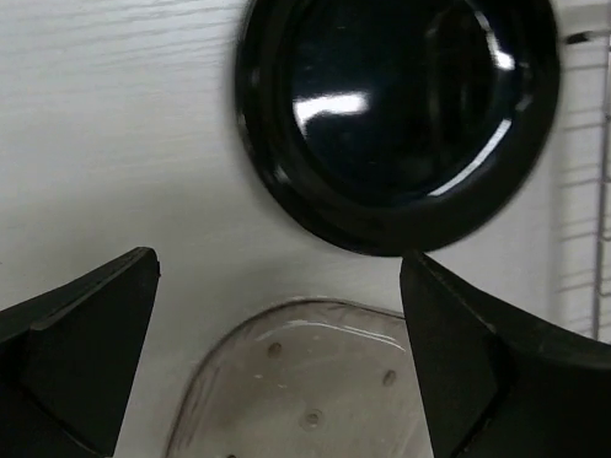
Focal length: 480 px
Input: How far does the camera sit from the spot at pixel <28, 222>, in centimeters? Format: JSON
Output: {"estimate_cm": 19.1}
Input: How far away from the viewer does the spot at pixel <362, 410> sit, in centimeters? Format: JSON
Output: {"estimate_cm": 25.3}
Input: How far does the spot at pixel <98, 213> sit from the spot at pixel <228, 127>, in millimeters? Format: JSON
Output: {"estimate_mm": 64}
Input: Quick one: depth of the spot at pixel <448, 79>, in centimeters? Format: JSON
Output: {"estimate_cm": 21.5}
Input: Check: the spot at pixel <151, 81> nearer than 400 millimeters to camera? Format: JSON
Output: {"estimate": true}
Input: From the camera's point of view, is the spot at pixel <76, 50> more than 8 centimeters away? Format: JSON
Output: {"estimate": true}
